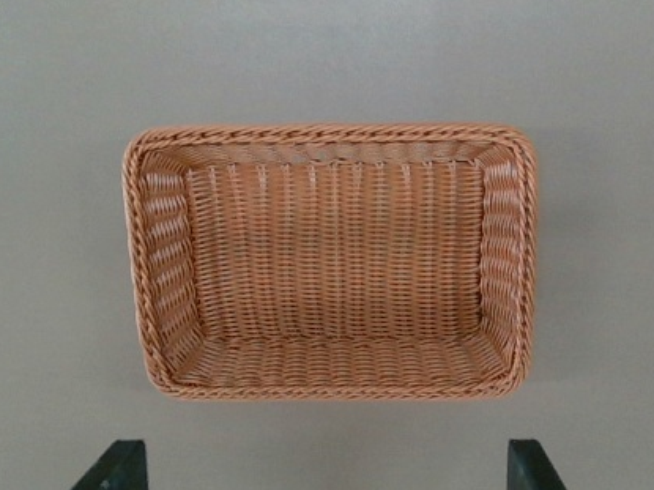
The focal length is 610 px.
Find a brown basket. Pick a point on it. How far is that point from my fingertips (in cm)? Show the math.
Where the fingertips would meet: at (329, 453), depth: about 16.4 cm
Brown basket: at (315, 262), depth: about 58.0 cm
Forward = object depth - fingertip depth = 58.0 - 16.4 = 41.6 cm
Right of the fingertips: about -3.8 cm
Down from the fingertips: about -2.5 cm
Total distance = sqrt(forward^2 + right^2 + down^2) = sqrt(41.6^2 + (-3.8)^2 + (-2.5)^2) = 41.8 cm
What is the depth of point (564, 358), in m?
0.600
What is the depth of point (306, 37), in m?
0.536
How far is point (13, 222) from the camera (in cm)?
57.5
